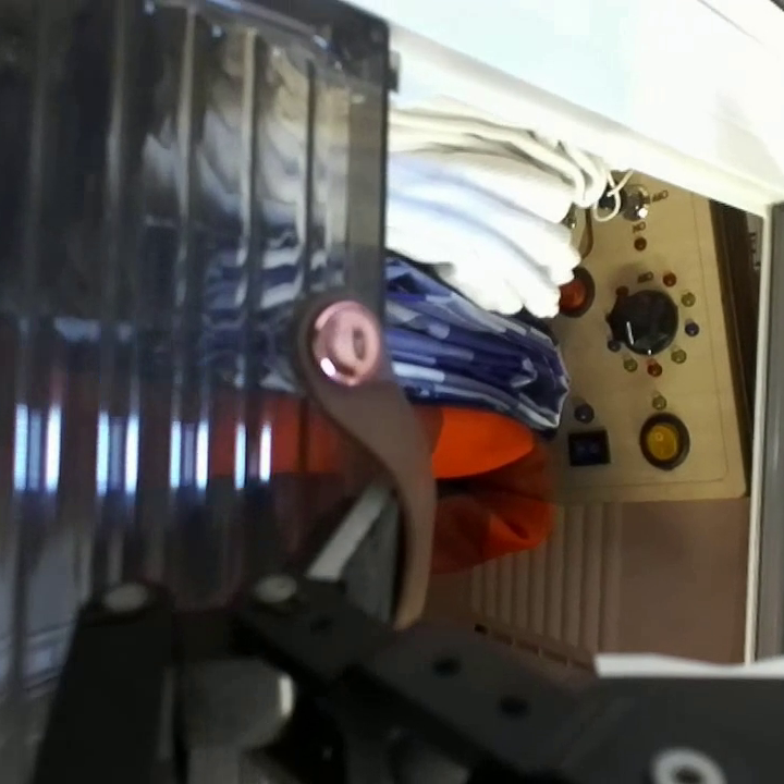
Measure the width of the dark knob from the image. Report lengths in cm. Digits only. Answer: 3.0
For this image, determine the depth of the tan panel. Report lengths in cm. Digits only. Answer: 32.8
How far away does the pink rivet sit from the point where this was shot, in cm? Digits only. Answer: 16.6
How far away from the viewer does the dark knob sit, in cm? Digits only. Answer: 34.1
